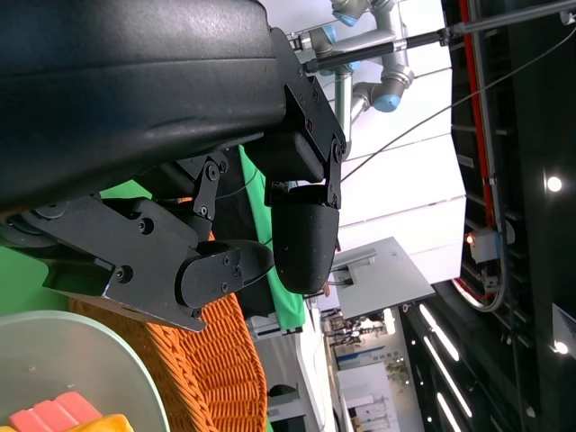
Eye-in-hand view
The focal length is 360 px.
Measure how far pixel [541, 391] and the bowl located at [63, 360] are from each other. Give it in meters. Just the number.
5.17
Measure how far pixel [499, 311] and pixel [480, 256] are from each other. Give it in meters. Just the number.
1.08
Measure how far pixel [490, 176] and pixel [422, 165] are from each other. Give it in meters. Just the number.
2.15
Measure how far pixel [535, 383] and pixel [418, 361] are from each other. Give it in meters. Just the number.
1.36
